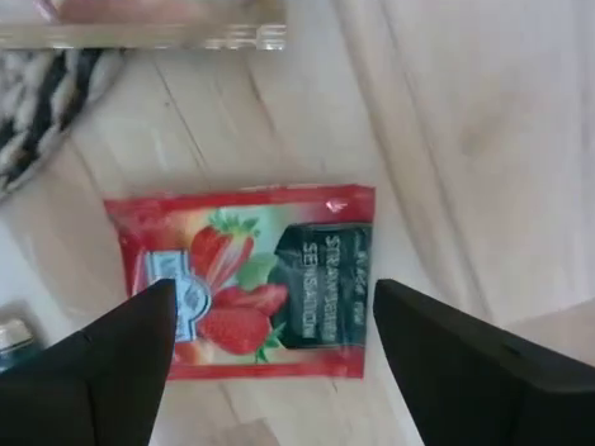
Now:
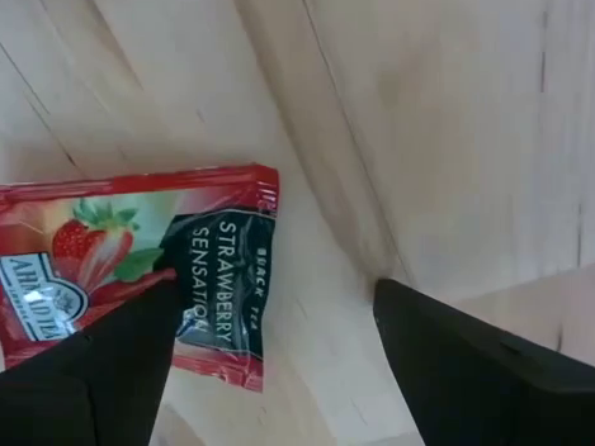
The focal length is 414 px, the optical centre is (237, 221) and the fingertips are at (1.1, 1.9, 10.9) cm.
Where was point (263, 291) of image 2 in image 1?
[363, 289]
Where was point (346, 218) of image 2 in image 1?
[433, 251]
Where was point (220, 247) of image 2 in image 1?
[327, 255]
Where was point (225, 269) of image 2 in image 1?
[330, 274]
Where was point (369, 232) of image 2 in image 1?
[452, 265]
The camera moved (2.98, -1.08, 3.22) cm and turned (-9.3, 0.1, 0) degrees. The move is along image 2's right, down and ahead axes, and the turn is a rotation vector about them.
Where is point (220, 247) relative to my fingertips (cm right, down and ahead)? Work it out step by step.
In image 1: (327, 255)
Lens distortion: small
Without the rotation = (327, 255) rotated by (9.3, -0.1, 0) degrees = (326, 188)
Disparity in x = 326 − 220 = 106 px
Pixels from centre = 326 − 237 = 89 px
Depth = (focal length × move right − pixels from centre × move ahead) / disparity = (414 × 2.98 − 89 × 3.22) / 106 = (1233.72 − 286.58) / 106 = 947.14 / 106 = 8.9 cm
Right of the camera = (x − centre x) × depth / focal length = (220 − 237) × 8.9 / 414 = -0.4 cm
Down from the camera = (y − centre y) × depth / focal length = (247 − 221) × 8.9 / 414 = 0.6 cm
Offset = (right, down, depth) − fingertips = (-0.4, 0.6, 8.9) − (1.1, 1.9, 10.9) = (-1.5, -1.3, -2.0) cm
Between the fingers? no
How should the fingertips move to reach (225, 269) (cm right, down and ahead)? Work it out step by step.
In image 1: (330, 274)
Lens distortion: small
Without the rotation = (330, 274) rotated by (9.3, -0.1, 0) degrees = (329, 207)
Disparity in x = 329 − 225 = 104 px
Pixels from centre = 329 − 237 = 92 px
Depth = (focal length × move right − pixels from centre × move ahead) / disparity = (414 × 2.98 − 92 × 3.22) / 104 = (1233.72 − 296.24) / 104 = 937.48 / 104 = 9.0 cm
Right of the camera = (x − centre x) × depth / focal length = (225 − 237) × 9.0 / 414 = -0.3 cm
Down from the camera = (y − centre y) × depth / focal length = (269 − 221) × 9.0 / 414 = 1.0 cm
Offset = (right, down, depth) − fingertips = (-0.3, 1.0, 9.0) − (1.1, 1.9, 10.9) = (-1.4, -0.9, -1.9) cm
Between the fingers? maybe
